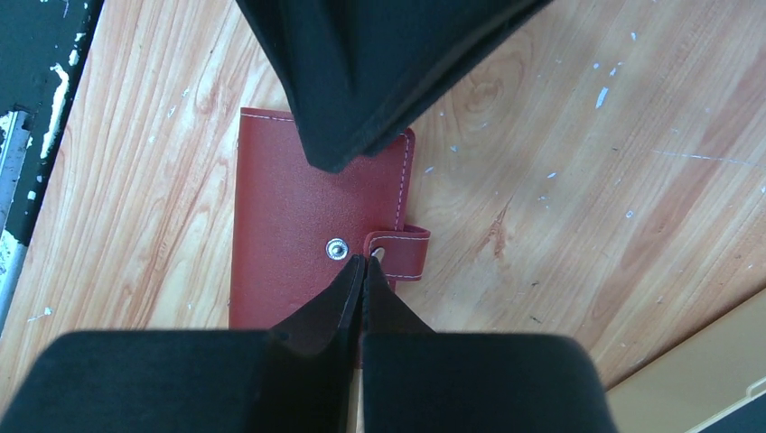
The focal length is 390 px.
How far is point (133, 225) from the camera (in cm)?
18.9
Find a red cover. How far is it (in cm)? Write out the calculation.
Pixel: (304, 207)
Edges: (235, 217), (413, 226)
Size in pixels = √((413 − 235)² + (226 − 217)²) = 178 px
Actual size ≈ 7.8 cm
Depth = focal length × actual size / size in pixels = 390 × 7.8 / 178 = 17.1 cm
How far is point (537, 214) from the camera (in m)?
0.177
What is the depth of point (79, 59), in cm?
17.5
